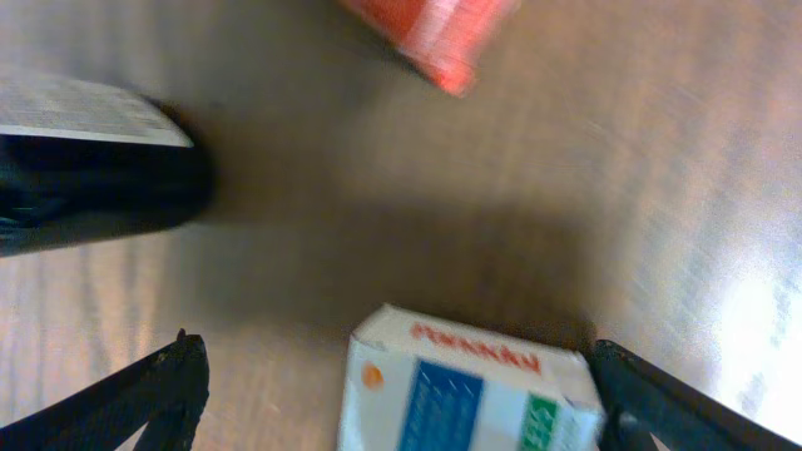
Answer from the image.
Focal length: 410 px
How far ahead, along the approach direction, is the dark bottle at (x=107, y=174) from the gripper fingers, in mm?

about 18mm

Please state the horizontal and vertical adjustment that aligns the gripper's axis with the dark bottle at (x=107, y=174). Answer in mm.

left: 68mm, up: 42mm

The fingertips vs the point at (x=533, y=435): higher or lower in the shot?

higher

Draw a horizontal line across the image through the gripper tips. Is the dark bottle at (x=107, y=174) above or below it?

above

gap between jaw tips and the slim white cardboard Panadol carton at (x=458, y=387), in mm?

about 19mm

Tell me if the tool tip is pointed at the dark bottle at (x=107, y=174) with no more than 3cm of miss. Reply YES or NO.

NO

